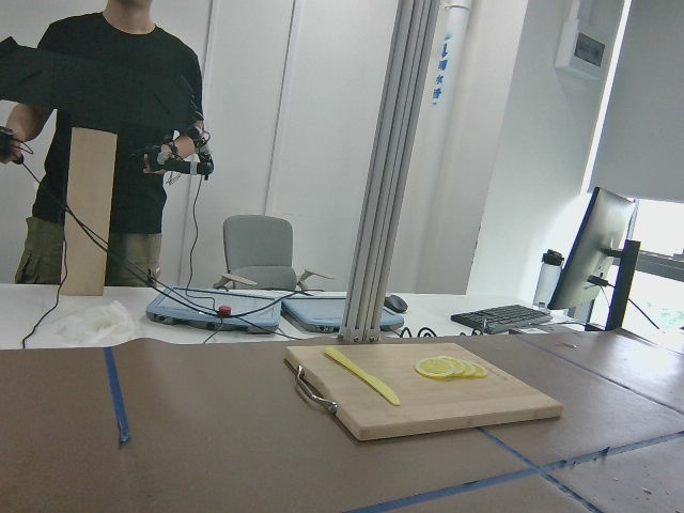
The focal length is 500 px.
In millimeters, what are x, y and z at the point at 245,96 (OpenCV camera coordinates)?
(-503, -841, 2571)

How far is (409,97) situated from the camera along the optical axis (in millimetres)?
799

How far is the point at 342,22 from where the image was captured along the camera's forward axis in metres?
2.747

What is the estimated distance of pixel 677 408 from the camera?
2.613 ft

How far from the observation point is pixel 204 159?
1.340m

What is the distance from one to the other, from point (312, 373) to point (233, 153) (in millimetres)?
2142

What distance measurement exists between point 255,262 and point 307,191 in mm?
659

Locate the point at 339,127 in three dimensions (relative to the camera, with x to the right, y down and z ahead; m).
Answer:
(-0.019, -0.764, 2.885)

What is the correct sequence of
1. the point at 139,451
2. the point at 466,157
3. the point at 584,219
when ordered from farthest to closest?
the point at 466,157
the point at 584,219
the point at 139,451

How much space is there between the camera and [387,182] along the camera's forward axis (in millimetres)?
811

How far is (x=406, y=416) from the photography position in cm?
57.9

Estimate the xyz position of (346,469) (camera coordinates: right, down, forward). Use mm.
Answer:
(4, 207, 489)

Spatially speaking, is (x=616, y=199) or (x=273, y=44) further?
(x=273, y=44)

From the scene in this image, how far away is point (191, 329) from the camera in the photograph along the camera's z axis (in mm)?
1088

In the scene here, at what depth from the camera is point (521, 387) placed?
0.731 meters

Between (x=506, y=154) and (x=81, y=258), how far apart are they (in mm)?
2176

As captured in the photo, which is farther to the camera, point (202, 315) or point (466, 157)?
point (466, 157)

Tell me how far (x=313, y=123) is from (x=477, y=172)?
949mm

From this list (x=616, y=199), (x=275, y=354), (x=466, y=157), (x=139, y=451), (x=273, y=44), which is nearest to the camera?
(x=139, y=451)

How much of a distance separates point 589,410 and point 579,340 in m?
0.431

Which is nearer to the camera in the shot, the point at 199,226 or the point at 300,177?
the point at 199,226

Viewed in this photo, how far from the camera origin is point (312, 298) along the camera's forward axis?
1.400 meters

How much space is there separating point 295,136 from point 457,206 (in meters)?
0.995
